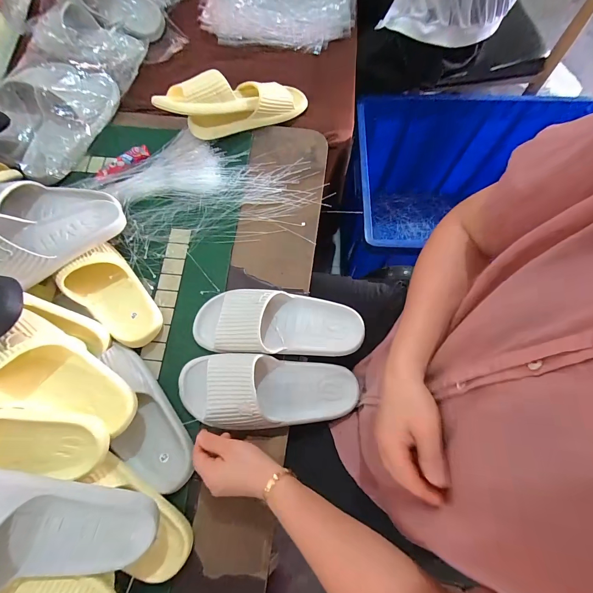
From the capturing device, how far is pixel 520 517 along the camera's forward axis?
21.3 cm

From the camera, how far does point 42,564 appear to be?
1.056 ft

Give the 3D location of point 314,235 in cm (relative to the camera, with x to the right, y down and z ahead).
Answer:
(3.5, -11.6, 58.1)

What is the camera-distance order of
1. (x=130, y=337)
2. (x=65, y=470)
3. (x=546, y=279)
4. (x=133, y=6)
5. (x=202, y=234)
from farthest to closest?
(x=133, y=6) > (x=202, y=234) > (x=130, y=337) > (x=65, y=470) > (x=546, y=279)

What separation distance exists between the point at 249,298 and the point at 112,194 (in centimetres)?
35.7

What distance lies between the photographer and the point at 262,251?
0.574m

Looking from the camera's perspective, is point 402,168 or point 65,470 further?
point 402,168

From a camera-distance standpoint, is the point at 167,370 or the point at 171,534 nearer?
the point at 171,534

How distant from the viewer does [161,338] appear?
0.526m

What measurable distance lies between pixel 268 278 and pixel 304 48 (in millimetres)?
628

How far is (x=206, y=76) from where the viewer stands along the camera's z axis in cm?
54.9

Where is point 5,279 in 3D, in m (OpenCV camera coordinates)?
(-0.343, -0.020, 0.363)

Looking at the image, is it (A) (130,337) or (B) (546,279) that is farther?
(A) (130,337)

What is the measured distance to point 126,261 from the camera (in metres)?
0.545

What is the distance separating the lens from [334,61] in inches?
30.33

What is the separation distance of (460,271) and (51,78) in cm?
83.7

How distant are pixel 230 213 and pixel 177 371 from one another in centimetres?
30.1

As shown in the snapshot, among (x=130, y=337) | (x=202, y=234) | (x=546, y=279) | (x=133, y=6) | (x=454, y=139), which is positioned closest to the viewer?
(x=546, y=279)

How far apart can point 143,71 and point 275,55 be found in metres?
0.313

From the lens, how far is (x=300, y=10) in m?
0.769

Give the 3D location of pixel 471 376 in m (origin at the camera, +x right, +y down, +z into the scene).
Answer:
(0.161, 0.073, 0.283)

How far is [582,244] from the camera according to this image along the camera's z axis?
225mm

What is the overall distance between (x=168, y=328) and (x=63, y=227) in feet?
0.782
